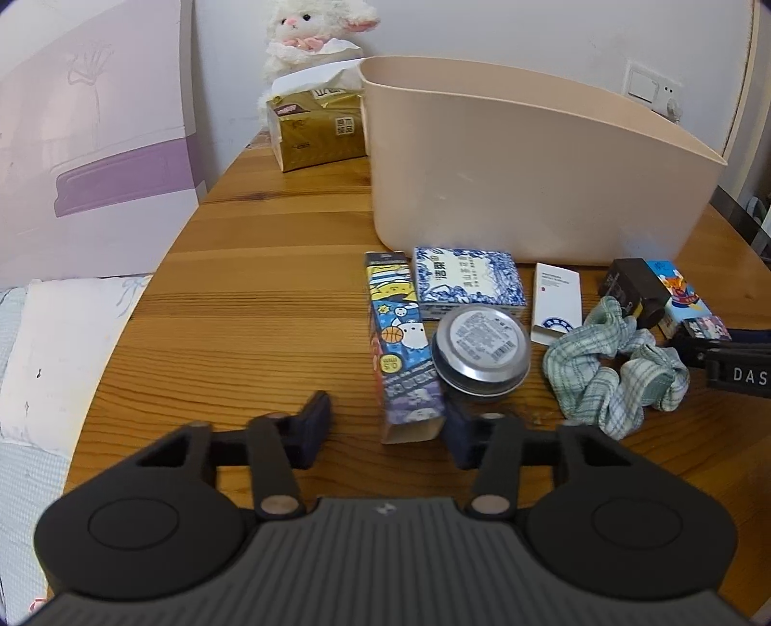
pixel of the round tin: x=482, y=348
